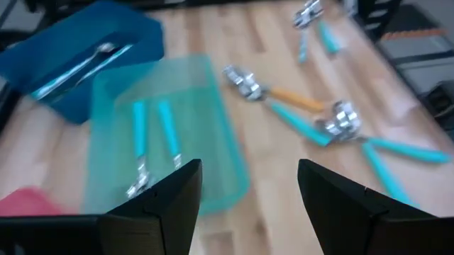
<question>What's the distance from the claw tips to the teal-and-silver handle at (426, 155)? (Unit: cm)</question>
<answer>about 36 centimeters</answer>
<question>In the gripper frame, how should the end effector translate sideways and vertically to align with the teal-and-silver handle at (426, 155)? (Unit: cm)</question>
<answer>right: 28 centimeters / down: 10 centimeters</answer>
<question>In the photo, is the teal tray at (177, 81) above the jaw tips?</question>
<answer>yes</answer>
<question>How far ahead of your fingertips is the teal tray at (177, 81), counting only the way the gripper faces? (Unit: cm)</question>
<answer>about 33 centimeters</answer>
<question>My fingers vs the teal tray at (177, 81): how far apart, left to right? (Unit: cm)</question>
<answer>left: 11 centimeters</answer>
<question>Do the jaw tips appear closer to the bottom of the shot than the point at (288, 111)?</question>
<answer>yes</answer>
